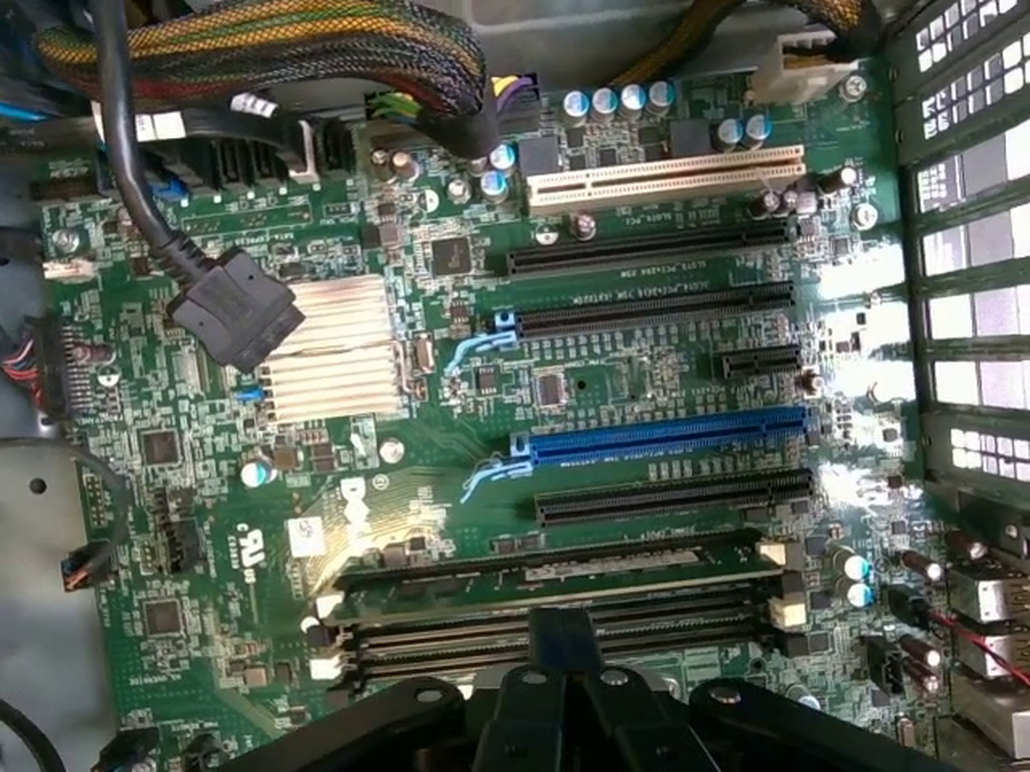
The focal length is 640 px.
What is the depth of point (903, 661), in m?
0.213
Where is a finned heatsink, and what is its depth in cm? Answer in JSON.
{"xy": [333, 369], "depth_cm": 20.4}
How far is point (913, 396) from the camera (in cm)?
21.4
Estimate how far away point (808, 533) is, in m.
0.215
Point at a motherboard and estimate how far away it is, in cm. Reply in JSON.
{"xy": [631, 406], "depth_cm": 21.5}
